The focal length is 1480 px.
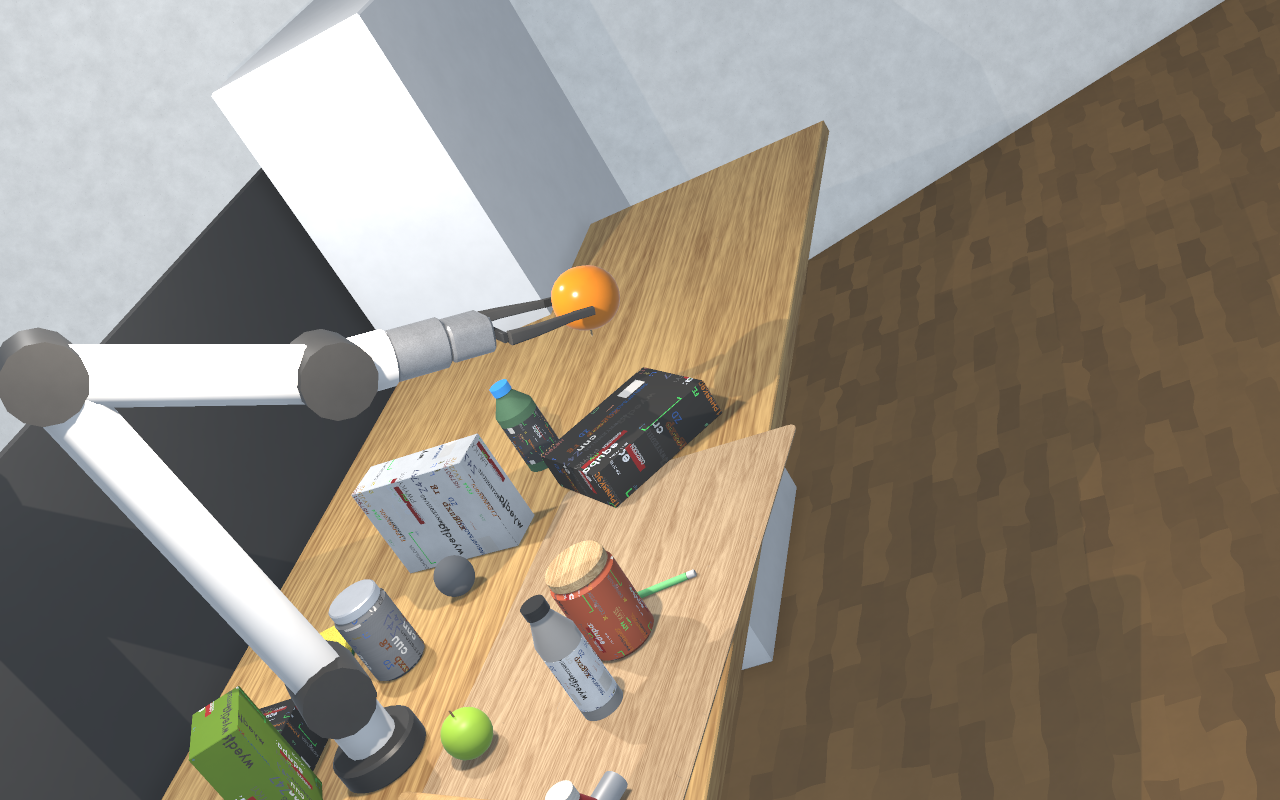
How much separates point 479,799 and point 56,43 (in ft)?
10.29

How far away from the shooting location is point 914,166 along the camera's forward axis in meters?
4.68

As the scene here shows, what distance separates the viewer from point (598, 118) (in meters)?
4.41

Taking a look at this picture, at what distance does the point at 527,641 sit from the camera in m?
1.85

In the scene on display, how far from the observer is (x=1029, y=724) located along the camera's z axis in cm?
261.7

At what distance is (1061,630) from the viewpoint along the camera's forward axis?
9.082ft

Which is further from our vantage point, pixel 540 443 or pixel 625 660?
pixel 540 443

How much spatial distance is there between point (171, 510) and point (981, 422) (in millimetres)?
2278

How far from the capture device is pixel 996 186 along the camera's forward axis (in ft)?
14.61

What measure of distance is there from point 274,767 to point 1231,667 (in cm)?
161.3

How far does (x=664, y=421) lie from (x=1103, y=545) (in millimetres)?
1255

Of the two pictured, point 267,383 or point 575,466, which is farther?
point 575,466

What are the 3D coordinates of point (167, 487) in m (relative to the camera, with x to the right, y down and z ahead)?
(-0.508, 0.094, 1.597)

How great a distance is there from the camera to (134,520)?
160.1cm

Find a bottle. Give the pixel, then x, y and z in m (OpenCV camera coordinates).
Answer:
(572, 660), at (-0.073, 0.281, 1.604)

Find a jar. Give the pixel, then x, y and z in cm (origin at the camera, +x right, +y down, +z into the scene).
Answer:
(376, 630), at (-33.9, 29.6, 190.9)

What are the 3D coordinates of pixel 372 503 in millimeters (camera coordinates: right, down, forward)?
(-380, 147, 2111)

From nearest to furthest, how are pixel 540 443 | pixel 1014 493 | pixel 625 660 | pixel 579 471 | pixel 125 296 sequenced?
1. pixel 625 660
2. pixel 579 471
3. pixel 540 443
4. pixel 1014 493
5. pixel 125 296

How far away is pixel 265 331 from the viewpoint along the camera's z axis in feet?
8.40
